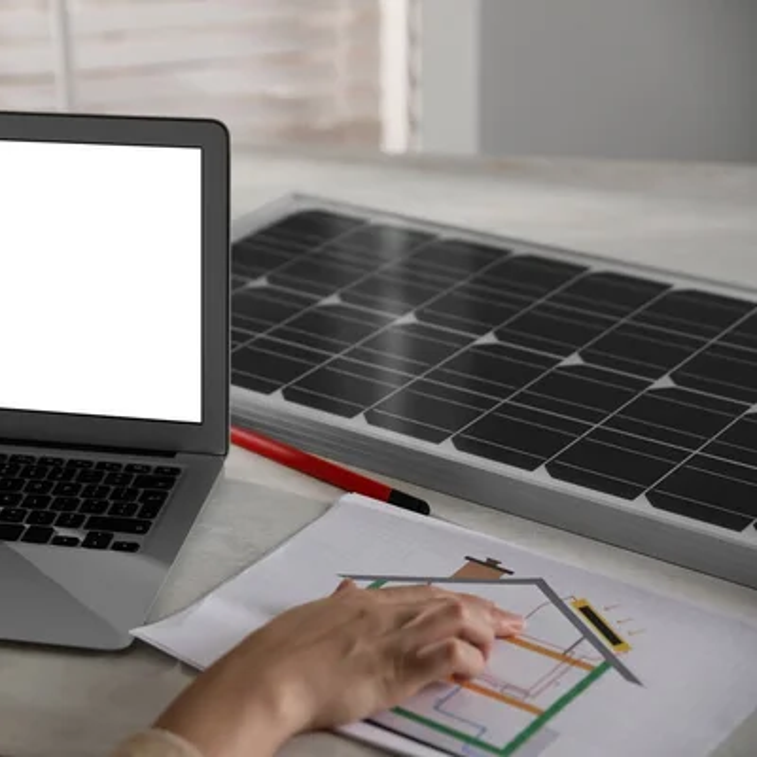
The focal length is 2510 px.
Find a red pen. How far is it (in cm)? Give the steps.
Pixel: (326, 470)
Endpoints: (229, 430), (428, 511)
Span in the image = sqrt((428 - 229)^2 + (511 - 430)^2) = 215 px
Actual span: about 14.3 cm
Distance = focal length * actual span / span in the image = 2510 * 14.3 / 215 = 166.9 cm
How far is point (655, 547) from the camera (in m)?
1.561
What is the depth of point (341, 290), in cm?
192.9
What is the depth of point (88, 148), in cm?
165.2
